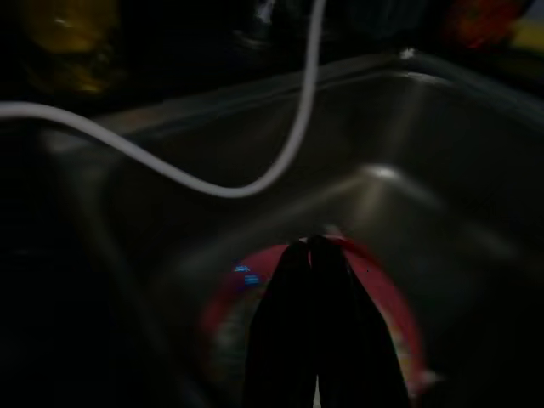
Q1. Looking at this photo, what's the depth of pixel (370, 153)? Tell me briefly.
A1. Around 21.4 inches.

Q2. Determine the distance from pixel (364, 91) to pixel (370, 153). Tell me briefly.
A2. About 4.4 inches, straight-line.

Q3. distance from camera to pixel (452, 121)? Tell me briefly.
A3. Pixel (452, 121) sits about 18.9 inches away.

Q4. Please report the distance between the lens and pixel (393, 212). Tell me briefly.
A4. Somewhere near 20.8 inches.

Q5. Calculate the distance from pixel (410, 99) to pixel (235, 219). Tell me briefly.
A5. Around 11.9 inches.

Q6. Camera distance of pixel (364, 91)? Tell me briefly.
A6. It's about 18.2 inches away.

